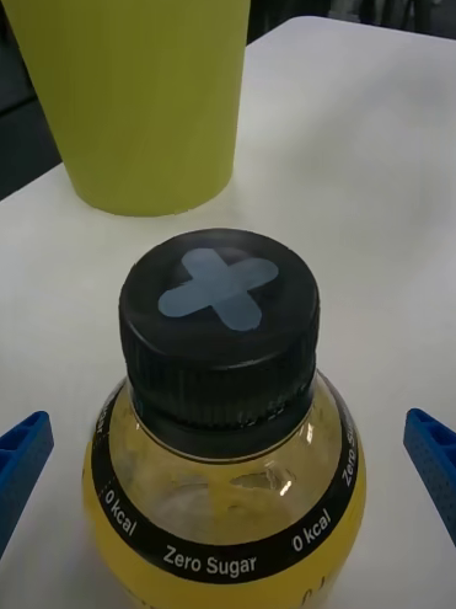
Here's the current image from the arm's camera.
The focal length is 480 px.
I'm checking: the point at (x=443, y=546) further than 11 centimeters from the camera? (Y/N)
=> Y.
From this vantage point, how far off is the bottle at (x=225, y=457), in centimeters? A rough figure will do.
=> Somewhere near 8 centimeters.
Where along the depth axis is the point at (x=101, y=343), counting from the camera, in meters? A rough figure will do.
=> It's roughly 0.33 meters from the lens.
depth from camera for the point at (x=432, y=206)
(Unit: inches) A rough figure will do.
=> It's roughly 17 inches from the lens.
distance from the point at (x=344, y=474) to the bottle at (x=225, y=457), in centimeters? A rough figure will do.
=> Best guess: 3 centimeters.
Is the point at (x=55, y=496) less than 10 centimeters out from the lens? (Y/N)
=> N.
